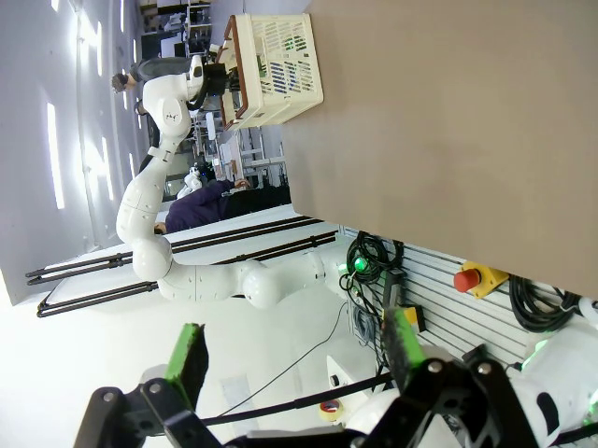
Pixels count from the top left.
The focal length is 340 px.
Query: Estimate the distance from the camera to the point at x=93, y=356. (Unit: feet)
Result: About 5.2 ft.
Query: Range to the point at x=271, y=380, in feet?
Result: About 6.6 ft.
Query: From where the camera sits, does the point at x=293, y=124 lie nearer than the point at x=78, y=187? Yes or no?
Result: Yes.
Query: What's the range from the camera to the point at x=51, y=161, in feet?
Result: About 9.3 ft.
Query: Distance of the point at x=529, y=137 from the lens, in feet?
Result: About 1.1 ft.
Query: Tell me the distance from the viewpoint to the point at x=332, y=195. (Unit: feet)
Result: About 2.9 ft.
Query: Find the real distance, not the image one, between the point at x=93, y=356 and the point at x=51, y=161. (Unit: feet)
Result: About 7.8 ft.
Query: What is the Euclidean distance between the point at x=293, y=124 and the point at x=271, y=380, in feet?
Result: About 5.4 ft.
